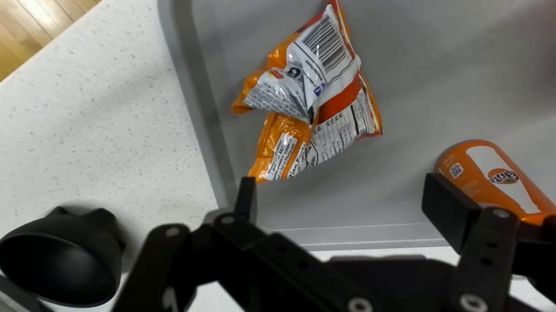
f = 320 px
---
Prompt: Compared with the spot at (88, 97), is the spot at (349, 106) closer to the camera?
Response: Yes.

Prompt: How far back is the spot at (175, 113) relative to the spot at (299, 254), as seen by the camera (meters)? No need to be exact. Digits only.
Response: 0.20

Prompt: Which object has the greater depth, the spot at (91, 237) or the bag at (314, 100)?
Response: spot at (91, 237)

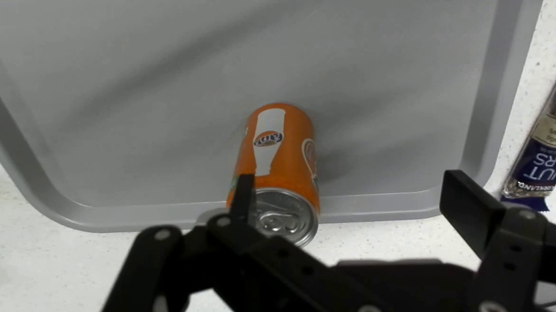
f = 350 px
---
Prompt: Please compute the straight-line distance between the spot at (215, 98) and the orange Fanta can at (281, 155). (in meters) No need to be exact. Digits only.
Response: 0.09

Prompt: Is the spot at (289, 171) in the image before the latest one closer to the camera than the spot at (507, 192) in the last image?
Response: Yes.

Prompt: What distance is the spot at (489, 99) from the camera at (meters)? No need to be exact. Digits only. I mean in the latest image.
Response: 0.25

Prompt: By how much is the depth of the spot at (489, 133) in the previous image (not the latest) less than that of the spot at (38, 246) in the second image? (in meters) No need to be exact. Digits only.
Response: 0.12

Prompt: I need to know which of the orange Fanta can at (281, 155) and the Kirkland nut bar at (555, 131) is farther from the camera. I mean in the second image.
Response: Kirkland nut bar

